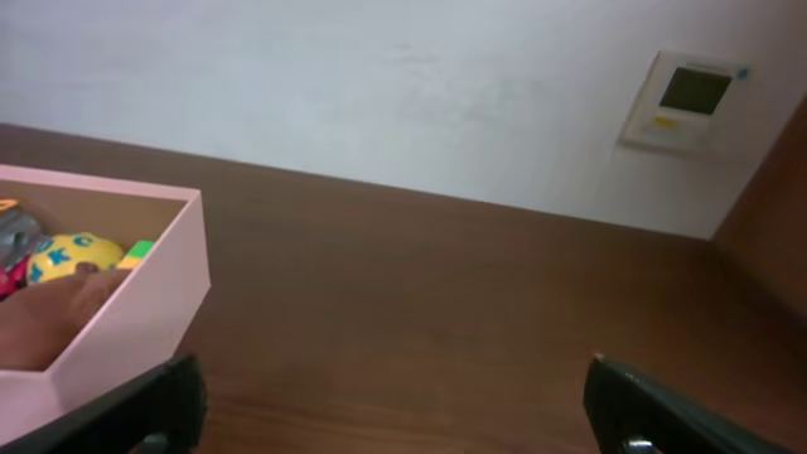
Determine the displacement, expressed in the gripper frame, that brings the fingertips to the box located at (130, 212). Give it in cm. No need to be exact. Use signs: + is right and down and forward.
(-23, 6, 24)
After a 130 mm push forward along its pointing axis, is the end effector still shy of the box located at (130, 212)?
yes
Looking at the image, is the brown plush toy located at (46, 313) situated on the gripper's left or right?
left
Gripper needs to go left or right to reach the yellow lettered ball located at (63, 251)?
left
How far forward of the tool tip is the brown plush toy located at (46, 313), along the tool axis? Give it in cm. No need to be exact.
12
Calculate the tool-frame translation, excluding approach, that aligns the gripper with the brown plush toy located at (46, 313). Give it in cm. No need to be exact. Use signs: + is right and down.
(-21, 8)
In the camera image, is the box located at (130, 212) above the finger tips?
yes
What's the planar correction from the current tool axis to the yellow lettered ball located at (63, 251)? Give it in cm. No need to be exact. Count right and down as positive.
(-25, 7)
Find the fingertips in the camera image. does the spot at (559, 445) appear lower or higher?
lower
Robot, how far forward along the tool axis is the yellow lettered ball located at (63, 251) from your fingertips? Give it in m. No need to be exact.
0.19
